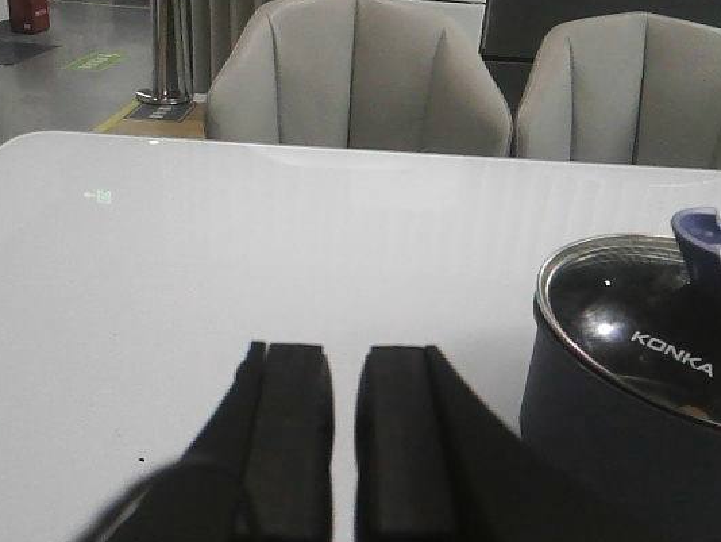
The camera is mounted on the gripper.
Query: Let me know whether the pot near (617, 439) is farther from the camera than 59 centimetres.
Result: No
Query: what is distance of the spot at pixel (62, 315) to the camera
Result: ~46.3 centimetres
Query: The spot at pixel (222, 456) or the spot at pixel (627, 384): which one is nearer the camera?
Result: The spot at pixel (222, 456)
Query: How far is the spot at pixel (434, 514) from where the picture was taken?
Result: ~7.9 centimetres
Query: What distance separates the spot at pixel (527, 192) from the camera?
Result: ~75.3 centimetres
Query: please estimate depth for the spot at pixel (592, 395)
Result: ~30.1 centimetres
